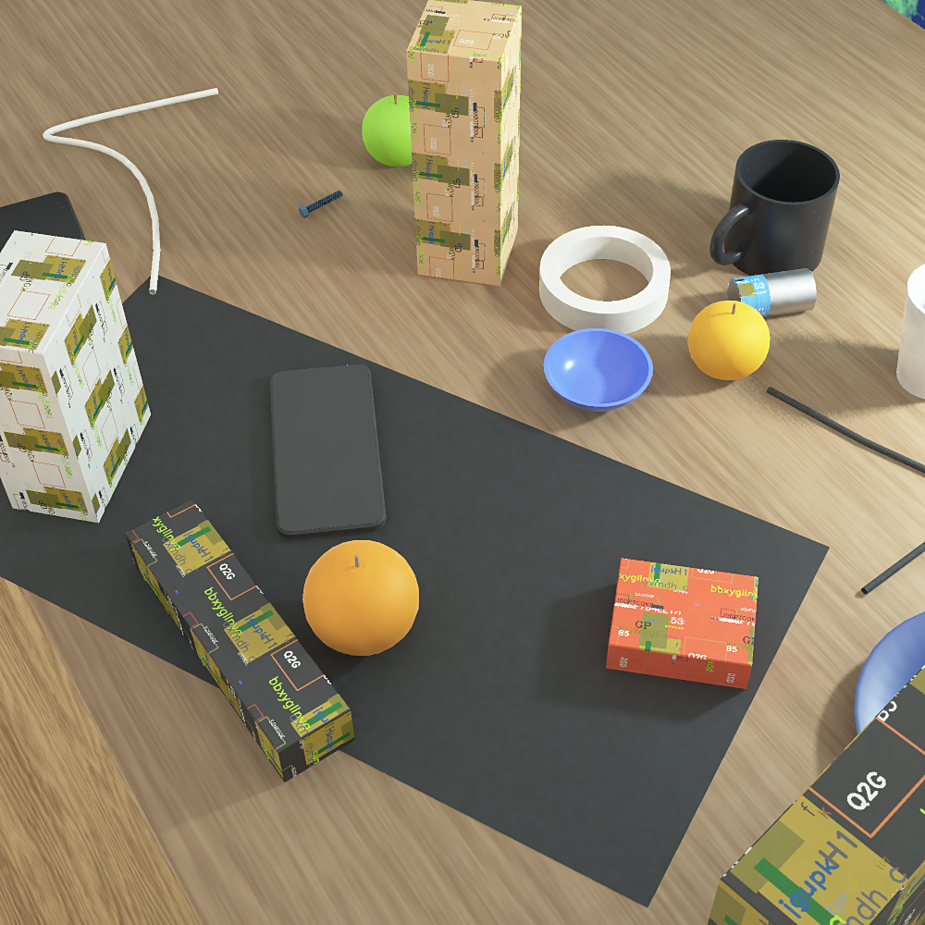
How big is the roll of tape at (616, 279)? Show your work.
Physical size ~ 10.1 cm
Endpoints: (539, 275), (668, 282)
Apparent size = sqrt((668 - 539)**2 + (282 - 275)**2) = 129 px
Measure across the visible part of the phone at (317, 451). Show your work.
Physical size ~ 7.5 cm
Endpoints: (273, 456), (377, 446)
Apparent size = sqrt((377 - 273)**2 + (456 - 446)**2) = 104 px
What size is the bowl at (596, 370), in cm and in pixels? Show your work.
Physical size ~ 8.0 cm
Endpoints: (544, 370), (652, 370)
Apparent size = 652 - 544 = 108 px
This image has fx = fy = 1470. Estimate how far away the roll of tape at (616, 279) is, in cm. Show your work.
Depth = focal length * physical size / apparent size = 1470 * 10.1 / 129 = 115.1 cm
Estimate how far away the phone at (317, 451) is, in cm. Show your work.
Depth = focal length * physical size / apparent size = 1470 * 7.5 / 104 = 106.0 cm
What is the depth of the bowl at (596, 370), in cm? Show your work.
Depth = focal length * physical size / apparent size = 1470 * 8.0 / 108 = 108.9 cm
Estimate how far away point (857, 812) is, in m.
0.64
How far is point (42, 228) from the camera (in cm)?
122.8
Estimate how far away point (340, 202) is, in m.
1.26
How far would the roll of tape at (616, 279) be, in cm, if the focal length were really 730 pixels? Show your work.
Depth = focal length * physical size / apparent size = 730 * 10.1 / 129 = 57.2 cm
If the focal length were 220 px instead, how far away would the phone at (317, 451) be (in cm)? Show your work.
Depth = focal length * physical size / apparent size = 220 * 7.5 / 104 = 15.9 cm
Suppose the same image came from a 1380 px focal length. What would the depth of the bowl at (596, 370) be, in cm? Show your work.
Depth = focal length * physical size / apparent size = 1380 * 8.0 / 108 = 102.2 cm
